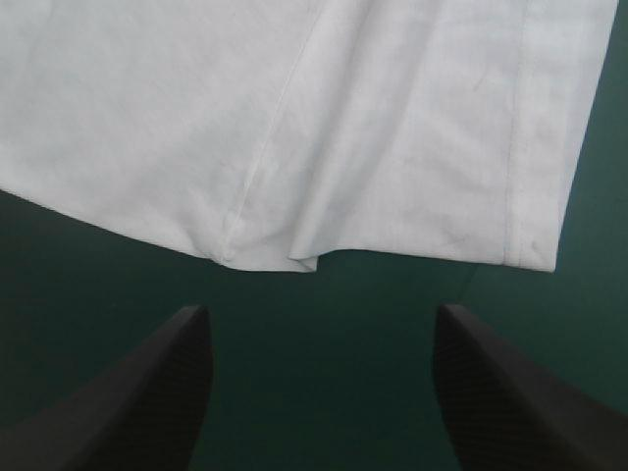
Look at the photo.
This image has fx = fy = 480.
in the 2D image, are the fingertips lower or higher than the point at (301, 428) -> higher
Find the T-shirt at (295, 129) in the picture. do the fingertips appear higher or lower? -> lower
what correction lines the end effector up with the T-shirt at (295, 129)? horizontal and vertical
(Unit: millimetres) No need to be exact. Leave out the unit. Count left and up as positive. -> (+10, +30)
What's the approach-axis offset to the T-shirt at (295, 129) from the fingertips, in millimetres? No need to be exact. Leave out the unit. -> 122
